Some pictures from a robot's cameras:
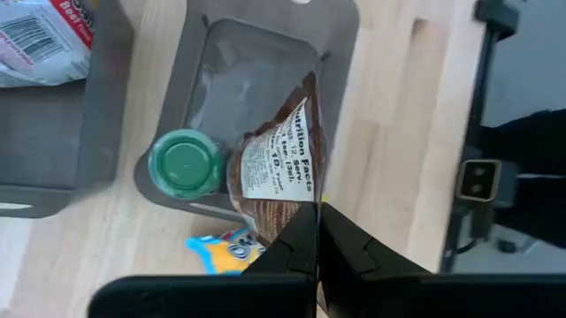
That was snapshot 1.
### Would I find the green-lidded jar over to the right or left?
Left.

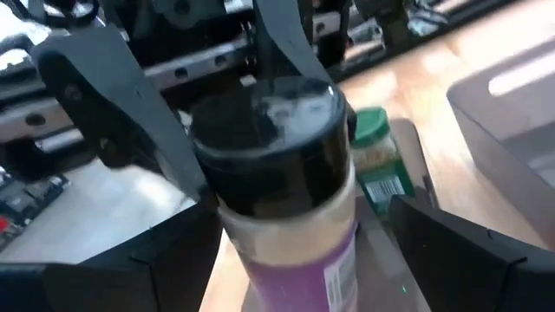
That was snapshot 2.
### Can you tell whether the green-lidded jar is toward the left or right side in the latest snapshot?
Right.

